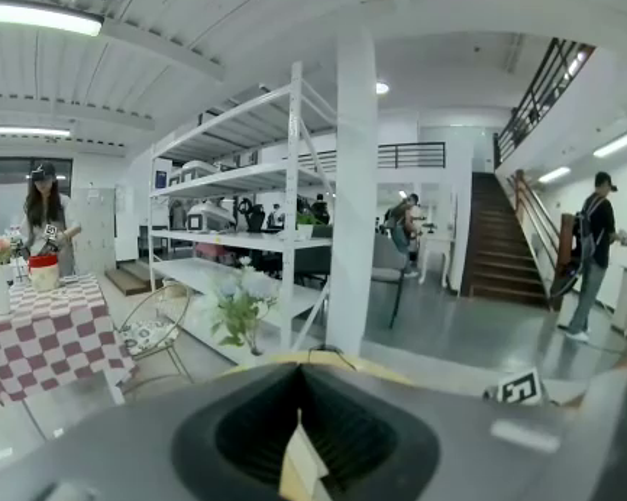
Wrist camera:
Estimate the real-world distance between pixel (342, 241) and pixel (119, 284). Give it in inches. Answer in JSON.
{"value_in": 145.4}
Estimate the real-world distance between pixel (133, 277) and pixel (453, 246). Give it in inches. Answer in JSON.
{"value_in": 212.8}
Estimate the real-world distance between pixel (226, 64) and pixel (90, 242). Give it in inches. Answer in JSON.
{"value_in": 162.4}
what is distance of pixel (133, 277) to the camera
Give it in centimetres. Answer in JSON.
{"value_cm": 316.6}
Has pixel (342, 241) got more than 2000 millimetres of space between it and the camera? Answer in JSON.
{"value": false}
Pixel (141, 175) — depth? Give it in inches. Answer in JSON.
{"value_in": 153.9}
